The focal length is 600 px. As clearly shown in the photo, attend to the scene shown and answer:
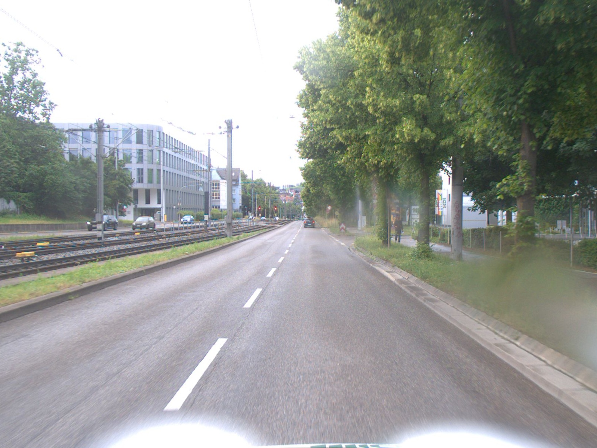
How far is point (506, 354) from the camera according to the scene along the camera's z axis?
6801 mm

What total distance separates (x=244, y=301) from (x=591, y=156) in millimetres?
13159

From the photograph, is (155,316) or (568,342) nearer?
(568,342)

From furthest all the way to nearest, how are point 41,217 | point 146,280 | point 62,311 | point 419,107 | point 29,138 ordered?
point 29,138, point 41,217, point 419,107, point 146,280, point 62,311

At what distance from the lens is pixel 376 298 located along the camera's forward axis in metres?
12.3

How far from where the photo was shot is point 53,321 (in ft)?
30.3

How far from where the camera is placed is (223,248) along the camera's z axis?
30777mm

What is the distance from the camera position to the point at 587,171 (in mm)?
18686

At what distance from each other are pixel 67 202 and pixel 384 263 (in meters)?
53.5

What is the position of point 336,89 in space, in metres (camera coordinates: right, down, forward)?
(1.31, -4.46, 20.85)

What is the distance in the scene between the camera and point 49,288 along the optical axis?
11.7 m

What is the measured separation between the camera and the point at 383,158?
26.9 metres

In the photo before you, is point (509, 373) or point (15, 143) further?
point (15, 143)

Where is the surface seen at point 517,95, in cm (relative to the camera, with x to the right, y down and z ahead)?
(380, -213, 1026)

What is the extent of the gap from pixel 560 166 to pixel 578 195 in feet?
3.78

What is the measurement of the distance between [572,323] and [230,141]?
35339mm

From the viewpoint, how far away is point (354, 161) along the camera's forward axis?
2756 centimetres

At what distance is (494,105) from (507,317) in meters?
3.94

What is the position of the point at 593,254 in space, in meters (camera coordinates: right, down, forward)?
(9.08, 0.88, 18.19)

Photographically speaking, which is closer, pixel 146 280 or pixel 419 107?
pixel 146 280

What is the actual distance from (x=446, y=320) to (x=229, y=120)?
3308 centimetres

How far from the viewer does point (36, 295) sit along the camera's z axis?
10769mm

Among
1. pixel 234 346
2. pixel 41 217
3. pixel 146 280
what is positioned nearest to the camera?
pixel 234 346
